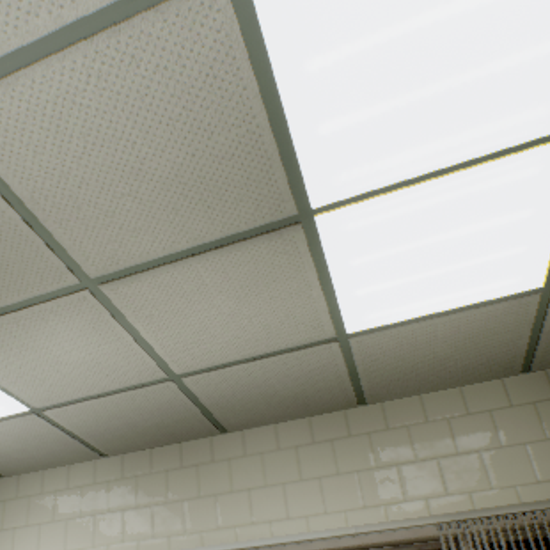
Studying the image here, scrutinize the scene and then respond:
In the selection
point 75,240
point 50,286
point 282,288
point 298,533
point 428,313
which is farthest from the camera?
point 298,533

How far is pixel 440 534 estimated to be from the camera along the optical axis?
3277 millimetres

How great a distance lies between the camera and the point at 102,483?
13.5ft

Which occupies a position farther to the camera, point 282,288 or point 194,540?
point 194,540

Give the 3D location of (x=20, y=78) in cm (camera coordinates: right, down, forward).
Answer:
(-78, -58, 178)

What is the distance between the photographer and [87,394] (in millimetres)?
3355

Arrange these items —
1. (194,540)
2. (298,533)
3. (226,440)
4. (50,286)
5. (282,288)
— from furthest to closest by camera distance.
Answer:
(226,440) > (194,540) > (298,533) > (282,288) > (50,286)

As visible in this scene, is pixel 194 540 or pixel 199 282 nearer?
pixel 199 282

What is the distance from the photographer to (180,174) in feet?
7.09

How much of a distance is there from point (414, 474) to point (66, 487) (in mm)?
2634

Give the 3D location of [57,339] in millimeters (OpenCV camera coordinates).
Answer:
(-1144, 338, 2850)

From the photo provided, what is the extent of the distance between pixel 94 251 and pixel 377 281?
133cm

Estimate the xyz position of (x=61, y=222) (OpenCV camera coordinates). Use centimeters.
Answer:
(-85, -20, 224)

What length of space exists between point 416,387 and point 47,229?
102 inches

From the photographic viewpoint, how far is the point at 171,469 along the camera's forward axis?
4043 mm

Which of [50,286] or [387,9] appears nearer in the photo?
[387,9]

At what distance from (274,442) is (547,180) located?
2371mm

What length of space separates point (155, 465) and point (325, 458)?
1.30 meters

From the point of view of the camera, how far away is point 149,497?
12.9 feet

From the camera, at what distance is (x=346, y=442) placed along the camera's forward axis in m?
3.87

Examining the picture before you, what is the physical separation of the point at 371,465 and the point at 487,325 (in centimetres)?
116

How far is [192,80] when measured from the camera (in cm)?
189

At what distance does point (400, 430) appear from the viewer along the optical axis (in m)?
3.84
